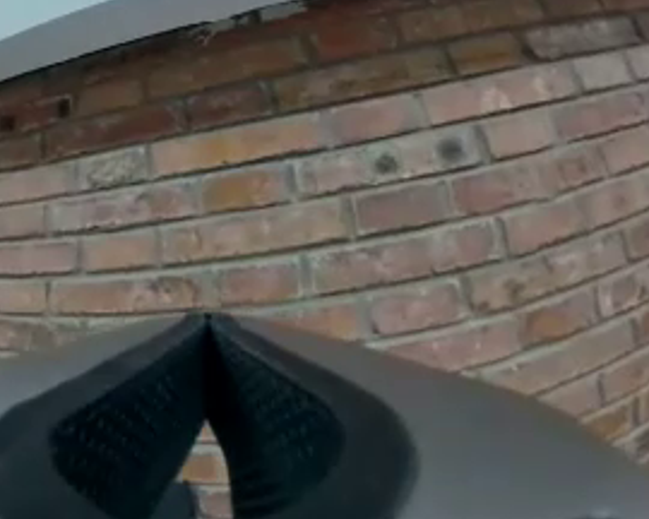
The spot at 330,102 sits 44.4 cm from the camera.
From the lens, the spot at 450,162 is about 45.7 cm away.
In camera coordinates, the spot at 453,85 has a depth of 45.2 cm.
